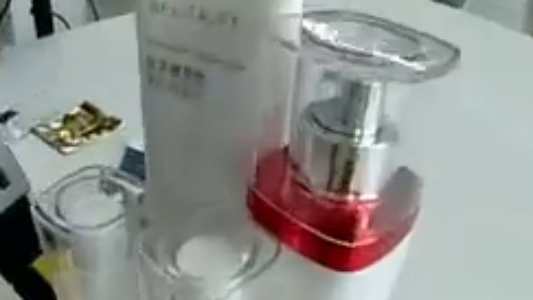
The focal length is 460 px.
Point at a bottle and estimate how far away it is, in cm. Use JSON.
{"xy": [334, 193], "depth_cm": 9.8}
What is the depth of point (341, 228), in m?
0.097
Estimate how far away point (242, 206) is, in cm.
11.8
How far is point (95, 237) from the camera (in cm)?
11.0
